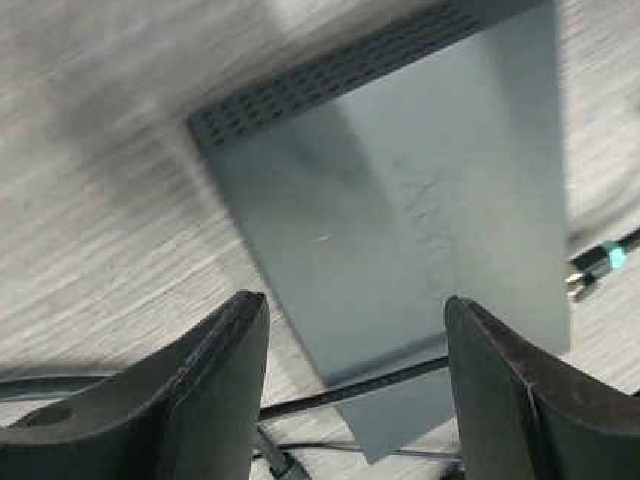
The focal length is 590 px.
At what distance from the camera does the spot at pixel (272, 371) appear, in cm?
In this image, the depth of the spot at pixel (272, 371) is roughly 22.1 cm.

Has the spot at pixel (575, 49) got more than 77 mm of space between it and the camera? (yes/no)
yes

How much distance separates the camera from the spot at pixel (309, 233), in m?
The range from the camera to the spot at pixel (309, 233) is 0.158 m.

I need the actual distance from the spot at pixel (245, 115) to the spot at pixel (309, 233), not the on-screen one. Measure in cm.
The estimated distance from the spot at pixel (309, 233) to the spot at pixel (245, 115) is 3.5 cm.

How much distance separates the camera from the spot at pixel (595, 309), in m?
Seen from the camera, the spot at pixel (595, 309) lies at a depth of 0.283 m.

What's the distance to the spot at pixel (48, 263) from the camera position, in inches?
Relative to the camera, the spot at pixel (48, 263) sits at a depth of 6.4 in.

